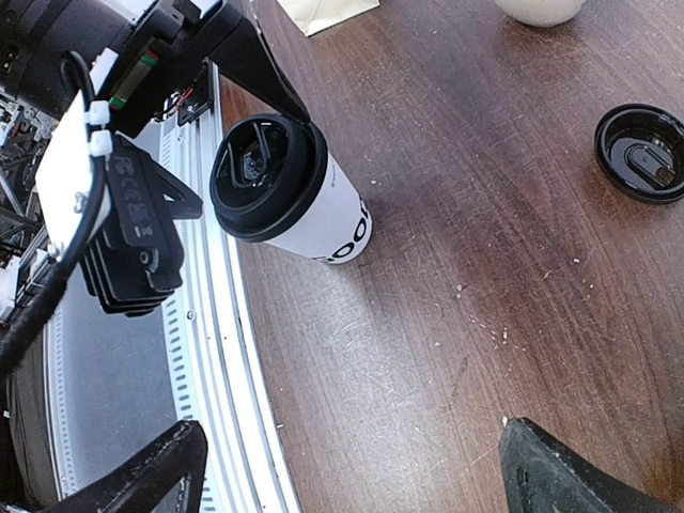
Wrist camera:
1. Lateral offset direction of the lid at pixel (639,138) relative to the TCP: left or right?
Right
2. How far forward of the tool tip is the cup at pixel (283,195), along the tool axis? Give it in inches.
5.1 in
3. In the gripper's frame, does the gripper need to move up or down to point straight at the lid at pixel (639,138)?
Up
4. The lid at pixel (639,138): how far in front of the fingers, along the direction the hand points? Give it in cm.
17.4 cm
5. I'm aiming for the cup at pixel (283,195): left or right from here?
Left
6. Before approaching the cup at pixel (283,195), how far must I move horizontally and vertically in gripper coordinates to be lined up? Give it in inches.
Left 1.5 in / up 1.5 in
